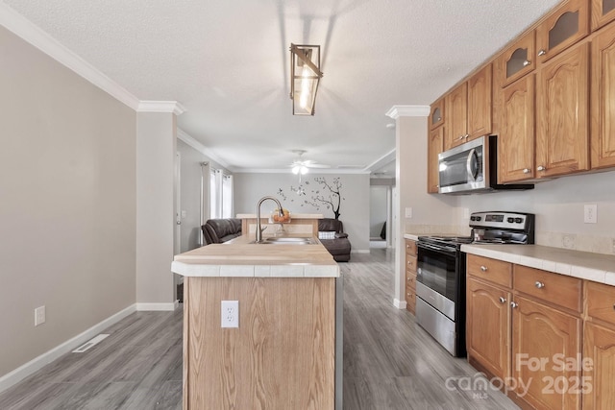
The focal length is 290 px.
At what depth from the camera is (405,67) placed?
8.43 feet

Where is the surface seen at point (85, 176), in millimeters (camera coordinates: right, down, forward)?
(-1991, -258, 2617)

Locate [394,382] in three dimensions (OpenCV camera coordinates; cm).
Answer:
(60, 123, 202)

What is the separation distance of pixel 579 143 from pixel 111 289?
157 inches

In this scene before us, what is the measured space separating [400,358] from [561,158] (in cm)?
181

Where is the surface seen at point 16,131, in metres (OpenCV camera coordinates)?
(-1.95, -0.50, 1.96)

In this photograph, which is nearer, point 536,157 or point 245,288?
point 245,288

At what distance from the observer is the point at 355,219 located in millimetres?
8430

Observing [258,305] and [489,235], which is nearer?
[258,305]

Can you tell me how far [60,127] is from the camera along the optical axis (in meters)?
2.34

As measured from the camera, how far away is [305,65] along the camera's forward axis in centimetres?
176

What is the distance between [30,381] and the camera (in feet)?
6.55

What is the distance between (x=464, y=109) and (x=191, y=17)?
245 centimetres

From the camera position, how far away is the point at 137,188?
136 inches

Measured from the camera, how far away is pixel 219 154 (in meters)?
6.36

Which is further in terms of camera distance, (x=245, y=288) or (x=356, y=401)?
(x=356, y=401)

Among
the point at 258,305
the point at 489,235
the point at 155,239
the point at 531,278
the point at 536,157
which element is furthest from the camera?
the point at 155,239

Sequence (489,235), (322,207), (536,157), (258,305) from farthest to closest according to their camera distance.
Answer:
(322,207)
(489,235)
(536,157)
(258,305)

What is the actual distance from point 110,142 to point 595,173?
13.2ft

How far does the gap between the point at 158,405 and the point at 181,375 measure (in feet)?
1.02

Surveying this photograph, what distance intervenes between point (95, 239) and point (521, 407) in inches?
139

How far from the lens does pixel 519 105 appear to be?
2117 millimetres

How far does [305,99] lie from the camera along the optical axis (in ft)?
6.40
